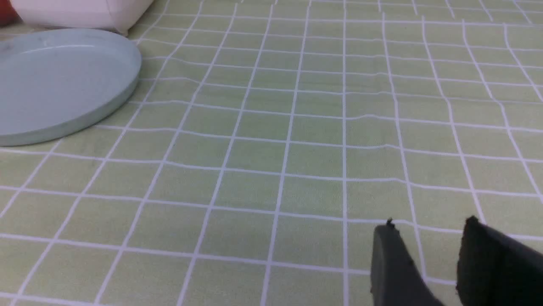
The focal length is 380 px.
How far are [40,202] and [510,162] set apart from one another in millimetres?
359

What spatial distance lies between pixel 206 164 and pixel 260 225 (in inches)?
2.95

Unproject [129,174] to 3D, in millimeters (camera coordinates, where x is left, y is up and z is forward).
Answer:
(117, -11, 299)

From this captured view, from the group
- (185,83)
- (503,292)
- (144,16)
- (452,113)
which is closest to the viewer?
(503,292)

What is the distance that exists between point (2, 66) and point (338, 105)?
35.2 cm

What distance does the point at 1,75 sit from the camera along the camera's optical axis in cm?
39.5

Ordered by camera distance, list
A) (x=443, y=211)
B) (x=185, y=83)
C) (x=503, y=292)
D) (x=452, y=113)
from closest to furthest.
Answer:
1. (x=503, y=292)
2. (x=443, y=211)
3. (x=452, y=113)
4. (x=185, y=83)

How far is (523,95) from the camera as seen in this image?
1.236ft

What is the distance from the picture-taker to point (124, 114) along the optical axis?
1.165 feet

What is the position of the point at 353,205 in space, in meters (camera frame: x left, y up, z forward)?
(-0.053, -0.033, 0.276)

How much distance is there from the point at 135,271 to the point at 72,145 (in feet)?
0.472

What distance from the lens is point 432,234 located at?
0.847 ft

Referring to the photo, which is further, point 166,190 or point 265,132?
point 265,132

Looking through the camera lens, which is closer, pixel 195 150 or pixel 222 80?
pixel 195 150

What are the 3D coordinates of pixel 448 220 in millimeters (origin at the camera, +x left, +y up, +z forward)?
(-117, -42, 267)

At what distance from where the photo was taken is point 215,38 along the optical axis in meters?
0.466

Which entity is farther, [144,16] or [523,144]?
[144,16]

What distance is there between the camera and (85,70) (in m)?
0.402

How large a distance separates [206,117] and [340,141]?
123 mm

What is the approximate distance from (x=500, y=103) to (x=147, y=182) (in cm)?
32.6

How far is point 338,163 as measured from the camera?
0.308 meters

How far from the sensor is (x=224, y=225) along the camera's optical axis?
0.264 m

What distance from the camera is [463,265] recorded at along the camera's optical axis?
10.8cm
